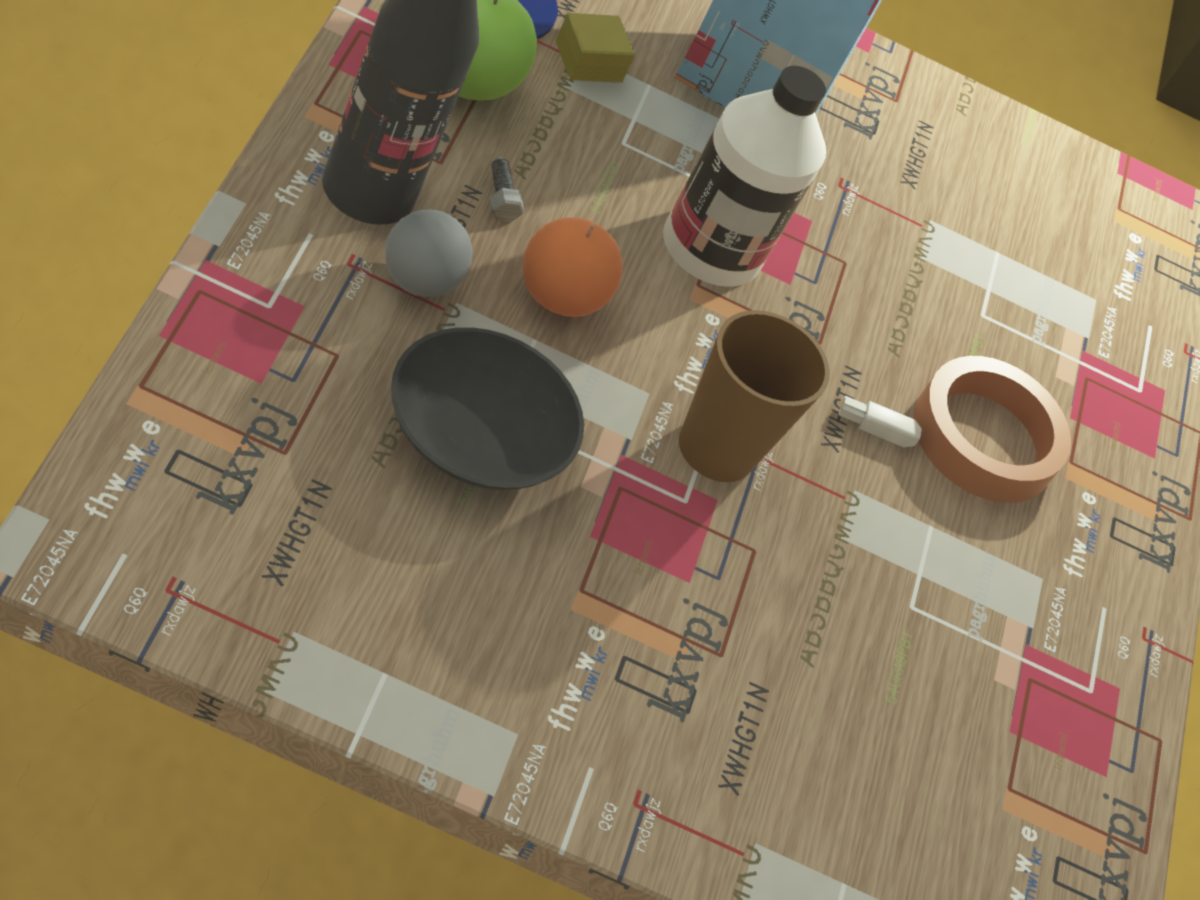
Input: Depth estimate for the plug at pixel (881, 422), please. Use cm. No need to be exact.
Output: 139 cm.
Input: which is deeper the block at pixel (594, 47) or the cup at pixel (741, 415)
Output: It would be the block.
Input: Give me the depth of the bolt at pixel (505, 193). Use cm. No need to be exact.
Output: The depth is 140 cm.
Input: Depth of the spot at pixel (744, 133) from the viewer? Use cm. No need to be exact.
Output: It's roughly 136 cm from the lens.
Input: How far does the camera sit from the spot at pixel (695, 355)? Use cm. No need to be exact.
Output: Roughly 139 cm.
